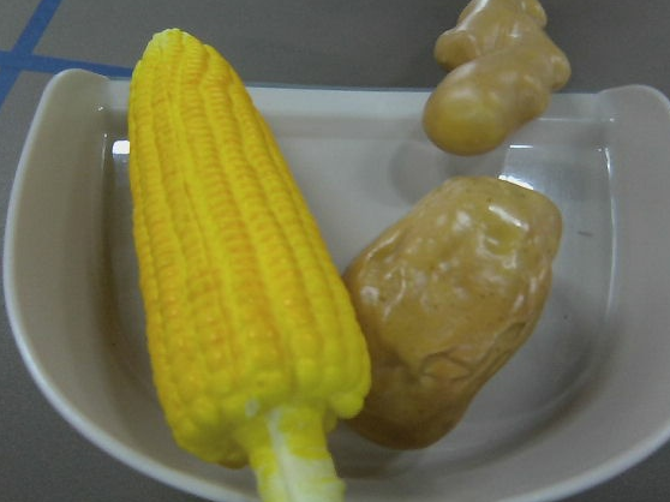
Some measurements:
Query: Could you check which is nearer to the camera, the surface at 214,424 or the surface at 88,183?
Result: The surface at 214,424.
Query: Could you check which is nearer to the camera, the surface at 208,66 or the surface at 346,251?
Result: The surface at 208,66.
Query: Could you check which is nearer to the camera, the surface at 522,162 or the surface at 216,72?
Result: The surface at 216,72.
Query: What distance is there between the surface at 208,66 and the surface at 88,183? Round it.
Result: 7 cm.
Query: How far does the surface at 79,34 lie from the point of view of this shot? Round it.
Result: 28 cm.
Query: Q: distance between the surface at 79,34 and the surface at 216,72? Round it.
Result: 14 cm.
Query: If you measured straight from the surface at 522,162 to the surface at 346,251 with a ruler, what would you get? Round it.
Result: 9 cm.
